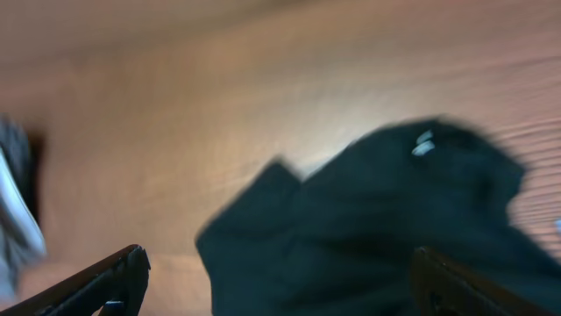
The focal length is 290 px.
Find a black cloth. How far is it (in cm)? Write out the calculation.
Position in the image: (307, 247)
Opposite edges: (213, 220), (506, 216)
Size in pixels = sqrt((506 - 213)**2 + (220 - 216)**2) = 293 px
True size ~ 37.0 cm
Distance from the camera = focal length * true size / size in pixels = 290 * 37.0 / 293 = 36.6 cm
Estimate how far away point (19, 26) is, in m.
0.447
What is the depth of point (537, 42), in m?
0.361
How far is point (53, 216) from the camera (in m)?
0.475
